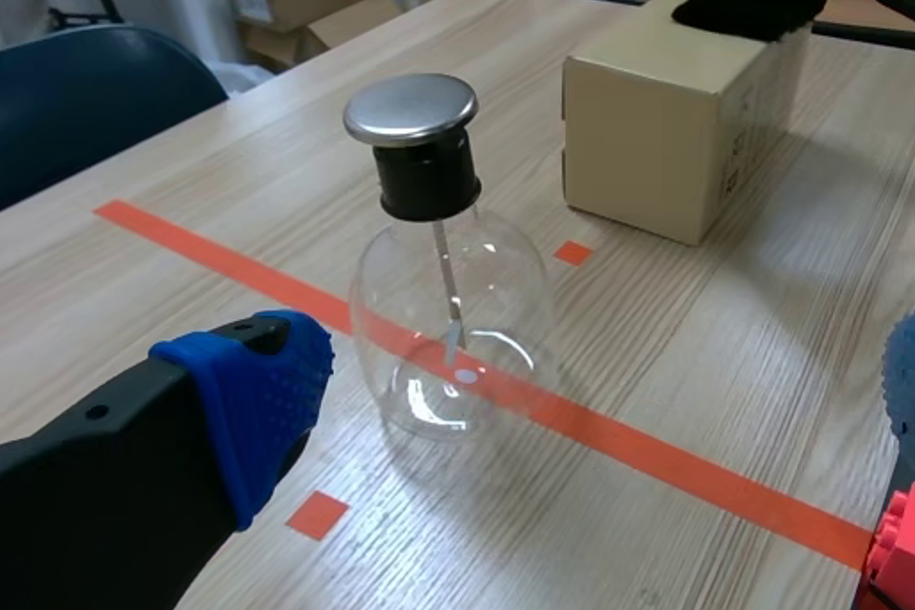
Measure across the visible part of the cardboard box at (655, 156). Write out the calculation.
Actual size ≈ 12.4 cm
Endpoints: (633, 226), (697, 31)
Size in pixels = sqrt((697 - 633)^2 + (226 - 31)^2) = 205 px
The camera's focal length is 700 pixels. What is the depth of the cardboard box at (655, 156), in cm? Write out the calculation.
Depth = focal length * actual size / size in pixels = 700 * 12.4 / 205 = 42.3 cm
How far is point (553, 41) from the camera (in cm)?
69.9
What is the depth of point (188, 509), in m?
0.08
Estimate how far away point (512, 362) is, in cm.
31.9
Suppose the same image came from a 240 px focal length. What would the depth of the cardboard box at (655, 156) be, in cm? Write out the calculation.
Depth = focal length * actual size / size in pixels = 240 * 12.4 / 205 = 14.5 cm
